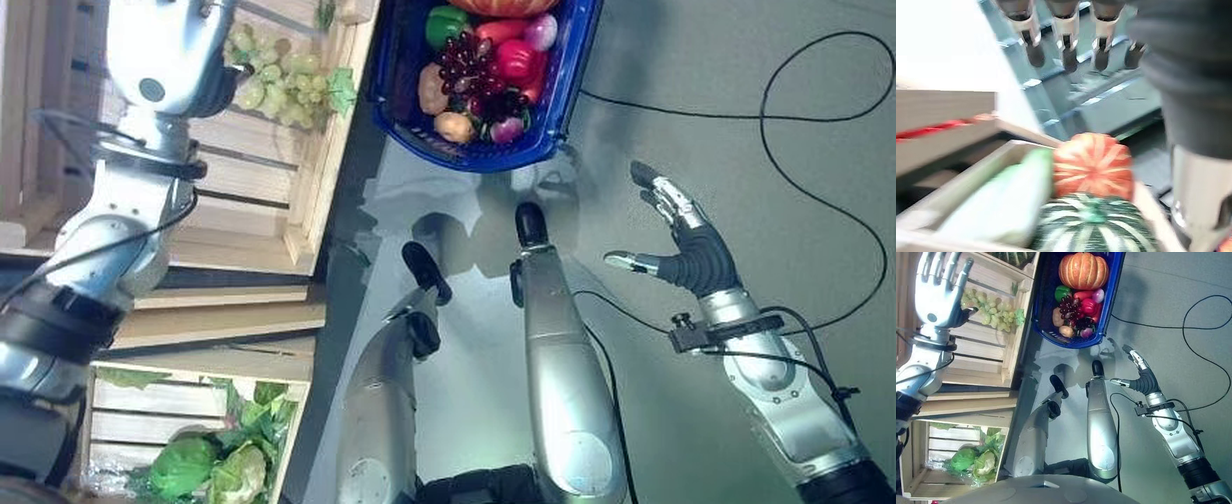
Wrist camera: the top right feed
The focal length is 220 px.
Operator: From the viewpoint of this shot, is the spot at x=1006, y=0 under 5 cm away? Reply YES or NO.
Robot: NO
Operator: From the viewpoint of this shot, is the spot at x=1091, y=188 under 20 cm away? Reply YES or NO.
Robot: NO
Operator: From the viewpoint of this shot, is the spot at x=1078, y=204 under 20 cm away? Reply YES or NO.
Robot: NO
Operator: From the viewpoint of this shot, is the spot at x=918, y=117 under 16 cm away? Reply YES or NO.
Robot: NO
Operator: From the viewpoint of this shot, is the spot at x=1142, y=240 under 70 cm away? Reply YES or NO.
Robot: YES
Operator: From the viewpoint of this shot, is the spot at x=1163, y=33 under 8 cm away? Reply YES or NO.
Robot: YES
